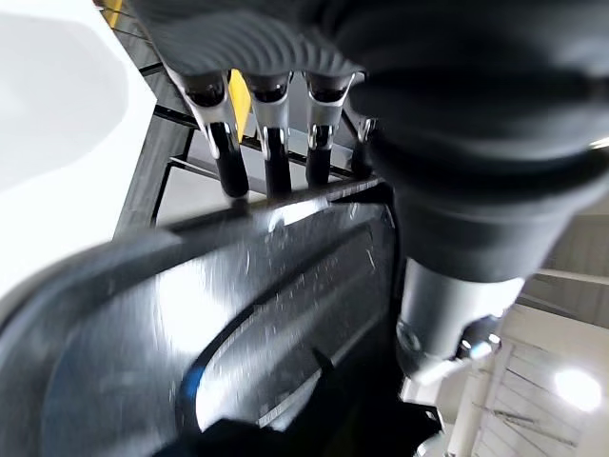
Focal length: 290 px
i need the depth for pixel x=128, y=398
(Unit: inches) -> about 4.1 in
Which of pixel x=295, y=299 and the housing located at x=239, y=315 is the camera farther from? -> pixel x=295, y=299
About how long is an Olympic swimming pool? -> 50 metres
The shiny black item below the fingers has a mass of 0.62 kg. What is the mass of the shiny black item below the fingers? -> Its mass is 0.62 kg.
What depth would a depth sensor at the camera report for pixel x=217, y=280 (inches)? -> about 4.6 in
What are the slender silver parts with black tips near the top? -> Robot fingers
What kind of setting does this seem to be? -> An indoor room
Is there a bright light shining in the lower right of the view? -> Yes, a bright light is shining there.
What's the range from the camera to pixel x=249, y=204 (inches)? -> about 3.8 in
